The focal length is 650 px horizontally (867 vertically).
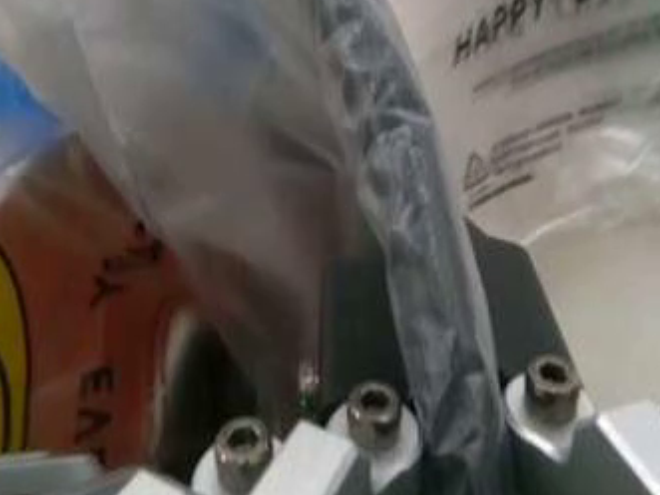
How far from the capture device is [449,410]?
9.3cm

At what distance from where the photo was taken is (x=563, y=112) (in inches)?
15.82

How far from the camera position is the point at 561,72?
39.6cm

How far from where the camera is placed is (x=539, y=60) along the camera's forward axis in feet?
1.293

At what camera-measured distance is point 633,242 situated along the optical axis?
0.428 meters

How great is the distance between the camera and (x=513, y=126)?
40.3cm

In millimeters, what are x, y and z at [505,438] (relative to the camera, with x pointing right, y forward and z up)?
(25, 93, -20)

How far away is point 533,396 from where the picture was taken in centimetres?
9.3

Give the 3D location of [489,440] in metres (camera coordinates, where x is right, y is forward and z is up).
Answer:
(0.023, 0.092, -0.020)

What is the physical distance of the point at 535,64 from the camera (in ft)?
1.294

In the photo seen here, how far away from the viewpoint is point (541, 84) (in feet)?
1.306
